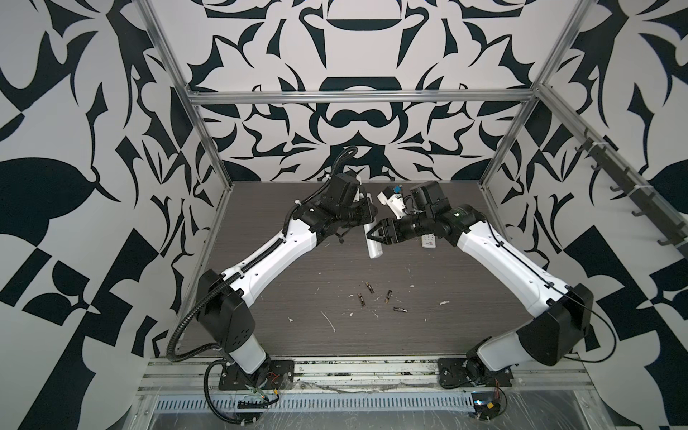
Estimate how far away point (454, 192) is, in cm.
125.2
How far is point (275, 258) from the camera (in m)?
0.487
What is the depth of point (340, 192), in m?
0.579
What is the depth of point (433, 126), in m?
1.065
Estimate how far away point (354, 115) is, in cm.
102.8
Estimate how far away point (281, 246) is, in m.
0.501
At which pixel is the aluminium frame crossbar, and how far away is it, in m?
(399, 96), 0.935 m
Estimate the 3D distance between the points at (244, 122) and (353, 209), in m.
0.650
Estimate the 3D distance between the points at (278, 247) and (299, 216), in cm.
8.7
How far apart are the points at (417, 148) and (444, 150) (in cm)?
11.7
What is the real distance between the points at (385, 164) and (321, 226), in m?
0.760
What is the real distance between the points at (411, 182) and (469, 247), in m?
0.765
